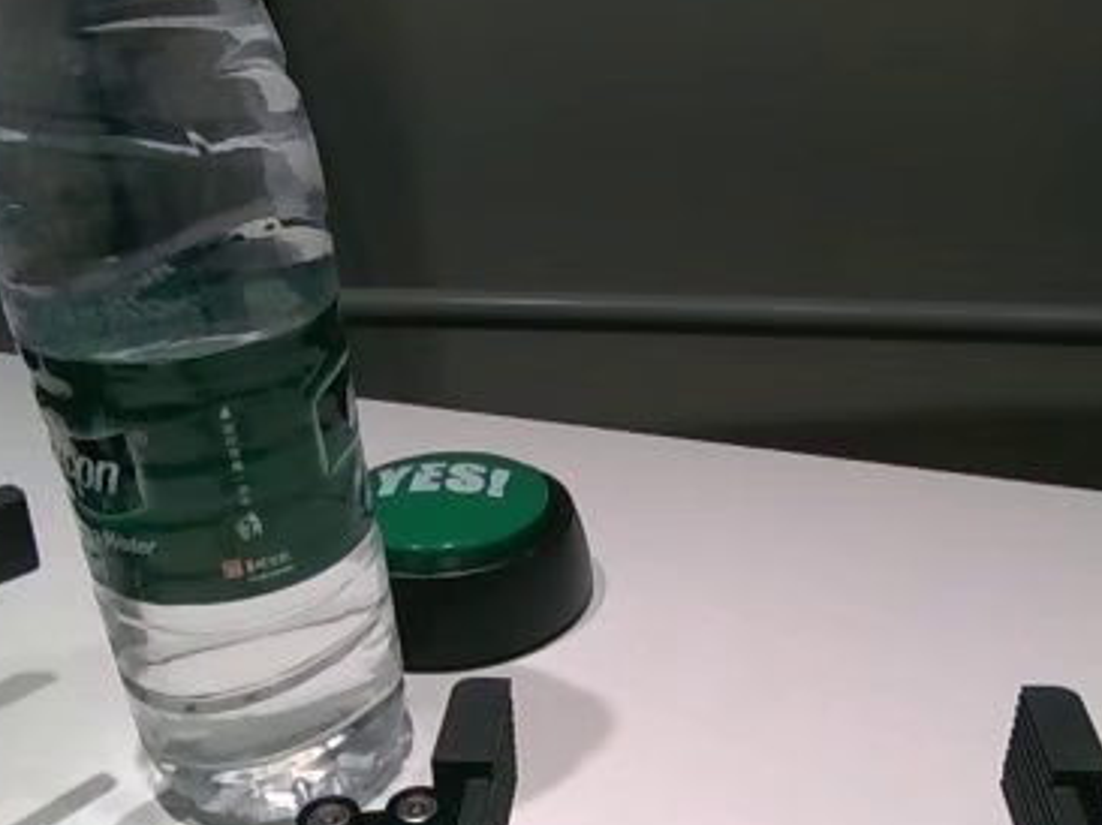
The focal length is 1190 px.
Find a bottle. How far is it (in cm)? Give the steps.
Location: (140, 149)
Edge pixels: (28, 367), (335, 269)
Size in the image = sqrt((335 - 28)^2 + (367 - 269)^2) = 322 px
Actual size ≈ 5.7 cm
Depth = focal length * actual size / size in the image = 1190 * 5.7 / 322 = 21.1 cm
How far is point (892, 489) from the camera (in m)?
0.434
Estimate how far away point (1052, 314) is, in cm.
69.7
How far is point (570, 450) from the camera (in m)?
0.465
